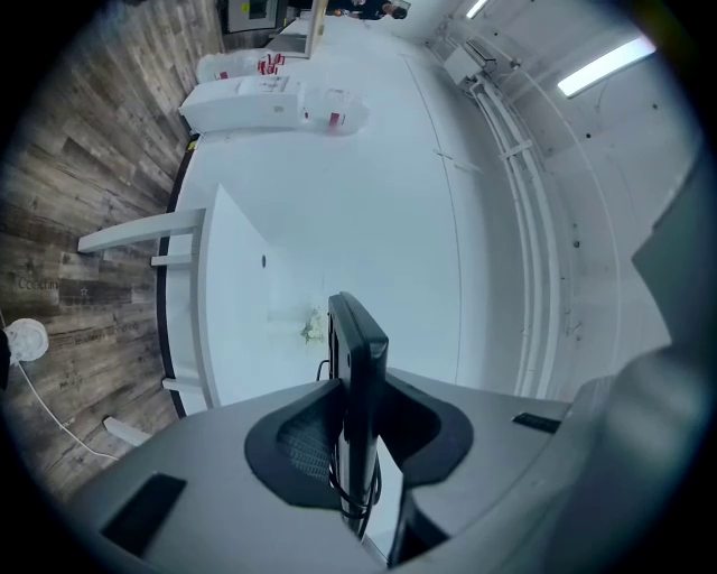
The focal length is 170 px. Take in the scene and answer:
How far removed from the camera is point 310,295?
1001mm

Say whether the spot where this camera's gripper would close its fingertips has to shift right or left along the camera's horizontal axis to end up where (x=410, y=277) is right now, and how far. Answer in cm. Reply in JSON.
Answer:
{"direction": "right", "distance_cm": 37.8}

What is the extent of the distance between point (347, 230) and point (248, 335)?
838mm

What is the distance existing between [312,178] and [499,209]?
220.8 cm

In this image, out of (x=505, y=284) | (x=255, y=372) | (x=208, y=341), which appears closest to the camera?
(x=208, y=341)

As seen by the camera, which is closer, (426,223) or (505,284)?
(426,223)

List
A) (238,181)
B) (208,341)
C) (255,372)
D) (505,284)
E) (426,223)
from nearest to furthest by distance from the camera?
1. (208,341)
2. (255,372)
3. (238,181)
4. (426,223)
5. (505,284)

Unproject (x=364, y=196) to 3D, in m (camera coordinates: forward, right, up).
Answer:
(1.125, 0.044, 0.649)

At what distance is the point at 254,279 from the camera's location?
684 mm

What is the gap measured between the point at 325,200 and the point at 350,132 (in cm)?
70.8

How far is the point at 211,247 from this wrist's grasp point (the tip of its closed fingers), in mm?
459

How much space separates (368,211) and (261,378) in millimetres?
1185

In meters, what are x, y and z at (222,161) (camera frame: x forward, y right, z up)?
(0.823, -0.947, 0.875)

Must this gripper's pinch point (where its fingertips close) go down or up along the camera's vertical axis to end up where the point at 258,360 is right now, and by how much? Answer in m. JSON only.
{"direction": "down", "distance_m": 0.280}

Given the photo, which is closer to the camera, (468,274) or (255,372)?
(255,372)

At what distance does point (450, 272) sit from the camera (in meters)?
1.347

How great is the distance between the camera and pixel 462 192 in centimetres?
144.5

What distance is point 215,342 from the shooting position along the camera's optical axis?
348 millimetres

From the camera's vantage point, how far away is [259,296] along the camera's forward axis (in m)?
0.744

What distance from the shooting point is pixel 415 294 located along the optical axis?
1.228 meters

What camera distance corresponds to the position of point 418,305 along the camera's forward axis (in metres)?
1.235

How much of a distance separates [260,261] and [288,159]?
2.599 feet

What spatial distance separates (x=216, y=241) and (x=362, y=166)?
117.8 cm

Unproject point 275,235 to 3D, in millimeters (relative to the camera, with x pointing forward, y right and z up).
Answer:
(943, -506, 312)

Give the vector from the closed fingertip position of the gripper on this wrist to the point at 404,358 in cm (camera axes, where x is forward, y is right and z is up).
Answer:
(108.5, 34.2, -48.1)

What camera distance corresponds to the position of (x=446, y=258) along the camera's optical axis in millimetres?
1335
